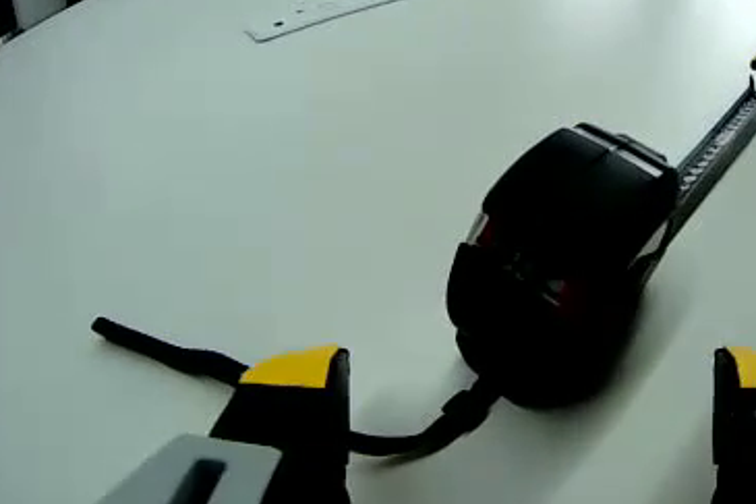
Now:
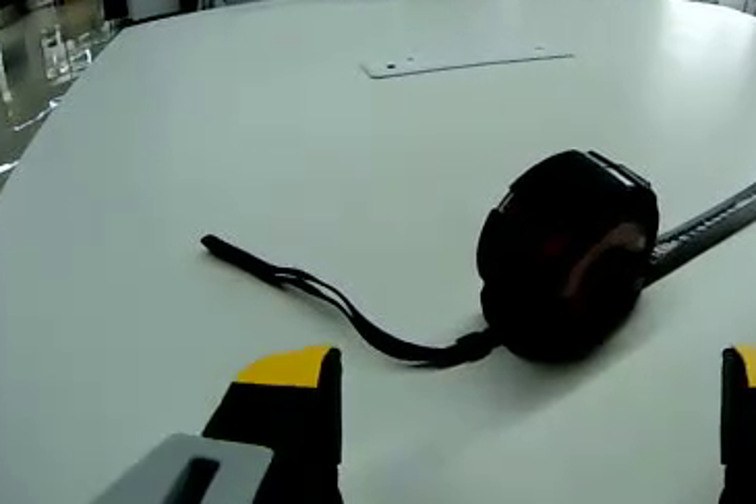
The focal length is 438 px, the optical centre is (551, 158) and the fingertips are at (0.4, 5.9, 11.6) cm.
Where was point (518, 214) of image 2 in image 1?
[501, 243]
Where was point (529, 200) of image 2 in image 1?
[513, 217]
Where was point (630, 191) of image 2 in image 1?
[658, 184]
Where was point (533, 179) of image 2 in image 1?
[514, 184]
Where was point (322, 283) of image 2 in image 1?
[237, 364]
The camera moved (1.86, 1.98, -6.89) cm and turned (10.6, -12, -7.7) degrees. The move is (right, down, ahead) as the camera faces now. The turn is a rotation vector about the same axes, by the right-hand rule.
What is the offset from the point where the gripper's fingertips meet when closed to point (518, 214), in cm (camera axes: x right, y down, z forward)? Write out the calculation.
Match in image 1: (501, 243)
Lens distortion: small
With the camera's turn undone = (501, 243) rotated by (-10.6, 12, 7.7) degrees = (576, 329)
Parallax in y = 329 - 214 = 115 px
Pixels from centre = 329 - 158 = 171 px
Depth = (focal length · move down - pixels from centre · move ahead) / parallax = (438 · 1.98 - 171 · (-6.89)) / 115 = (867.24 - (-1178.19)) / 115 = 2045.43 / 115 = 17.8 cm
Right of the camera = (x - centre x) · depth / focal length = (518 - 551) · 17.8 / 438 = -1.3 cm
Down from the camera = (y - centre y) · depth / focal length = (214 - 158) · 17.8 / 438 = 2.3 cm
From the fingertips = (right, down, depth) - fingertips = (-1.3, 2.3, 17.8) - (0.4, 5.9, 11.6) = (-1.7, -3.6, 6.2) cm
Would the fingertips close on that exact spot? no
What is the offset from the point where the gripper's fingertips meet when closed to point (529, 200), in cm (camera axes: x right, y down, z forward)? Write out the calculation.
Match in image 1: (513, 217)
Lens distortion: small
With the camera's turn undone = (513, 217) rotated by (-10.6, 12, 7.7) degrees = (592, 303)
Parallax in y = 303 - 200 = 103 px
Pixels from centre = 303 - 158 = 145 px
Depth = (focal length · move down - pixels from centre · move ahead) / parallax = (438 · 1.98 - 145 · (-6.89)) / 103 = (867.24 - (-999.05)) / 103 = 1866.29 / 103 = 18.1 cm
Right of the camera = (x - centre x) · depth / focal length = (529 - 551) · 18.1 / 438 = -0.9 cm
Down from the camera = (y - centre y) · depth / focal length = (200 - 158) · 18.1 / 438 = 1.7 cm
From the fingertips = (right, down, depth) - fingertips = (-0.9, 1.7, 18.1) - (0.4, 5.9, 11.6) = (-1.3, -4.2, 6.5) cm
Would the fingertips close on that exact spot? no
